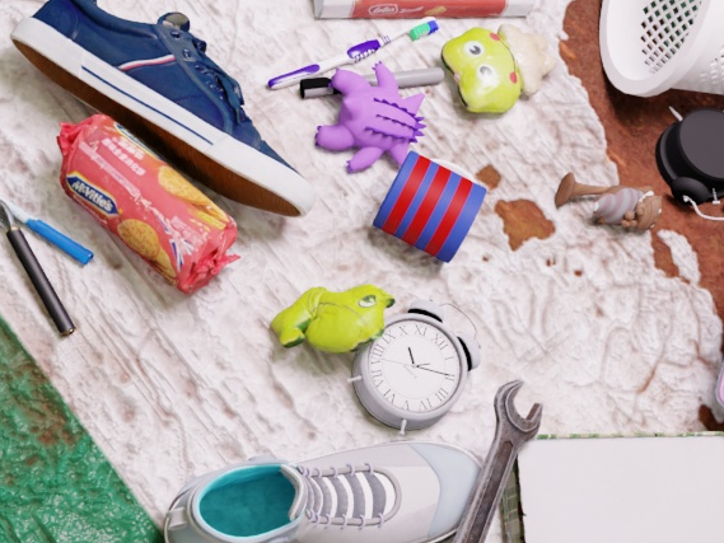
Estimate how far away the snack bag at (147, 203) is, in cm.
95.9
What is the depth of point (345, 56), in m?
1.10
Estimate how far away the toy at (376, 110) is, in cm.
106.0
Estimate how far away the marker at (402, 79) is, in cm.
110.0
